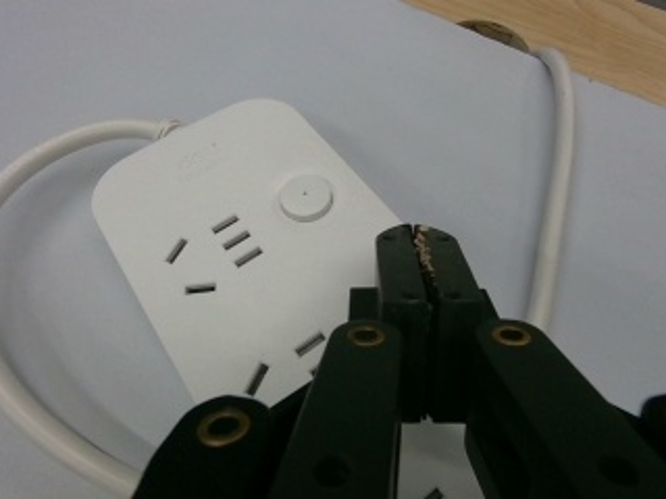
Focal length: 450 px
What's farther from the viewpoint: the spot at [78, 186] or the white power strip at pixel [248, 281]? spot at [78, 186]
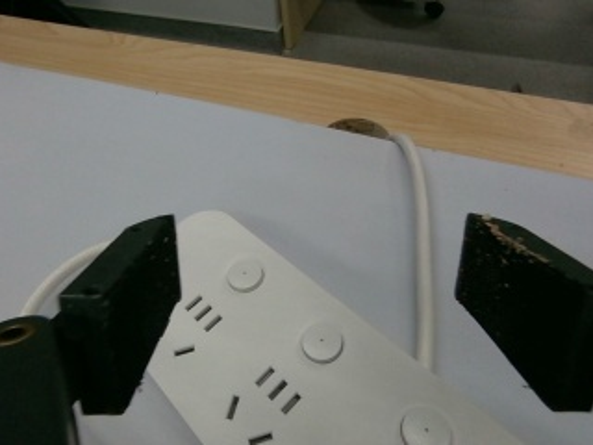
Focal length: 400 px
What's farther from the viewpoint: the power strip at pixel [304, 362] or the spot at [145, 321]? power strip at pixel [304, 362]
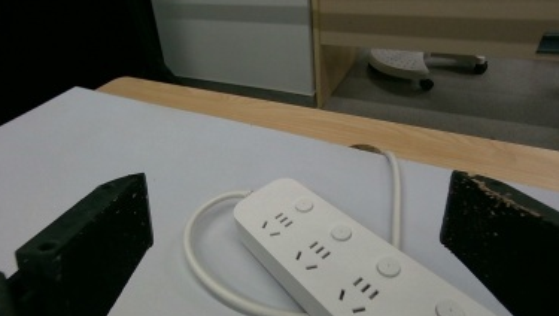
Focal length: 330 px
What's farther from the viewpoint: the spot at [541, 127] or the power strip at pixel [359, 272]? spot at [541, 127]
